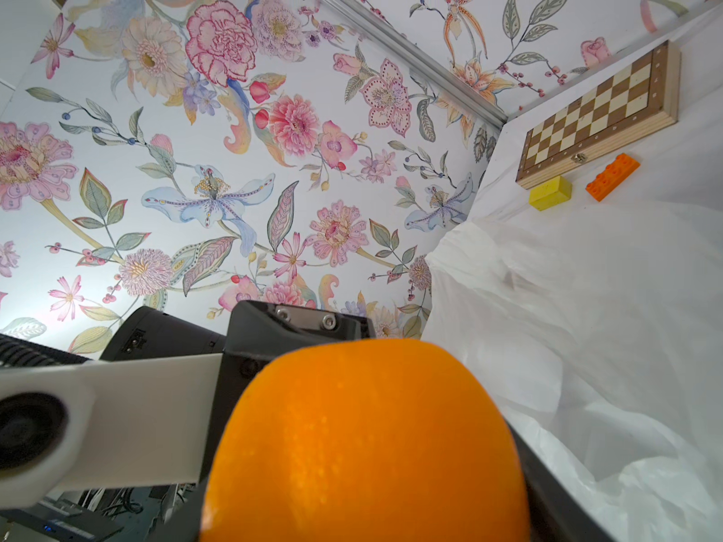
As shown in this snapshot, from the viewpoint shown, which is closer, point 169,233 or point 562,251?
point 562,251

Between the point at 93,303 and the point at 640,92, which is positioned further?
the point at 93,303

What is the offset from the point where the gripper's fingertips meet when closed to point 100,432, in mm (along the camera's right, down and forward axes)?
(-97, 8, 20)

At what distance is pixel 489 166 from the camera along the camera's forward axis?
76.0cm

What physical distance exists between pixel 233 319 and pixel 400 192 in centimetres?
69.5

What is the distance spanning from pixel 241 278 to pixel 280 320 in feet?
1.975

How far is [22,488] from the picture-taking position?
100 millimetres

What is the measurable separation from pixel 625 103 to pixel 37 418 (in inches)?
25.18

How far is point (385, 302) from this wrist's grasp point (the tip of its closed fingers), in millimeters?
705

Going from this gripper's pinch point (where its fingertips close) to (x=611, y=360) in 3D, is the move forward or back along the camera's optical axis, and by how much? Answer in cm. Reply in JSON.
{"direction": "forward", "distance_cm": 24.2}

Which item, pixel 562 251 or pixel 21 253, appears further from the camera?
pixel 21 253

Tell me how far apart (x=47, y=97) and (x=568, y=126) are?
3.191 ft

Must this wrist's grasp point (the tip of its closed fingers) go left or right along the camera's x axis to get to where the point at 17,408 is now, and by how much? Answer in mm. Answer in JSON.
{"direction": "left", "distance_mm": 110}

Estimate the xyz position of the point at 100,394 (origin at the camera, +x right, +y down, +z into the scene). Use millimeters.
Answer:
(-94, 41, 117)

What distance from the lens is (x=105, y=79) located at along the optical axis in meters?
0.619

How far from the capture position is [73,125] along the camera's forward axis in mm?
613

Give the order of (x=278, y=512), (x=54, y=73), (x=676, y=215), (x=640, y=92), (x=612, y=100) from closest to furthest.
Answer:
(x=278, y=512), (x=676, y=215), (x=640, y=92), (x=612, y=100), (x=54, y=73)

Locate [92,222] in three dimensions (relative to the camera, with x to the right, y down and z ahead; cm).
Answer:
(-53.8, -9.3, 63.5)

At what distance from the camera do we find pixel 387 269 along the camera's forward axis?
2.604 ft

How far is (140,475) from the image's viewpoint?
0.391ft

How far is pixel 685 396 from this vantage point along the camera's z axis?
0.270 metres

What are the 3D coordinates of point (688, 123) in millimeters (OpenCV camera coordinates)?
(411, -172, 351)

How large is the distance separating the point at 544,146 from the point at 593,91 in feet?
0.333

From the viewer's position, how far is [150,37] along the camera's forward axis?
63.1cm

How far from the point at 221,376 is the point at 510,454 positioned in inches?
4.11

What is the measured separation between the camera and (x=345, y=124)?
29.15 inches

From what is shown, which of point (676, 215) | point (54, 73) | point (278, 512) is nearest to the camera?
point (278, 512)
